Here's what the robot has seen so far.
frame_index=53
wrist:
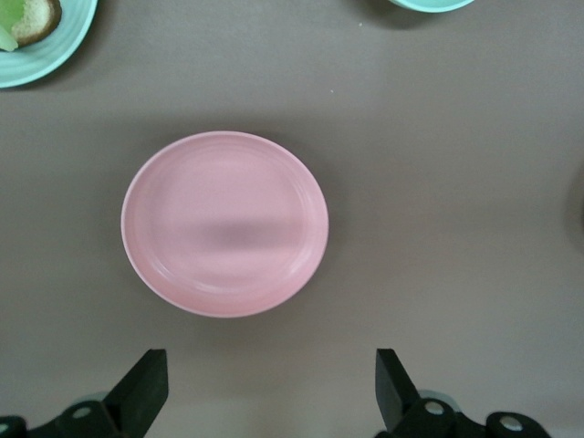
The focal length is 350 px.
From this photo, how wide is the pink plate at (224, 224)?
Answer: 197 millimeters.
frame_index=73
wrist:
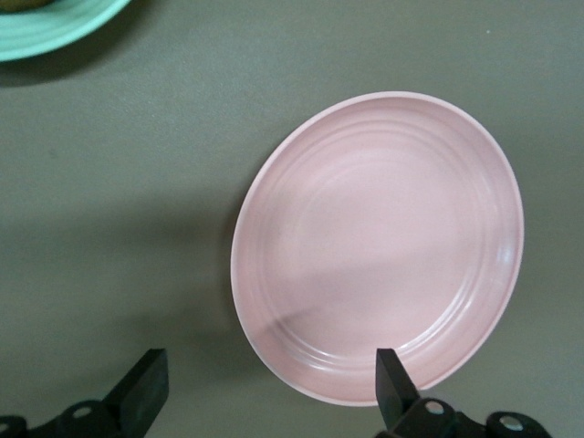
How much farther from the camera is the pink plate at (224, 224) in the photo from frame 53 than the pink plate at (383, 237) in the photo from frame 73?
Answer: 127 millimeters.
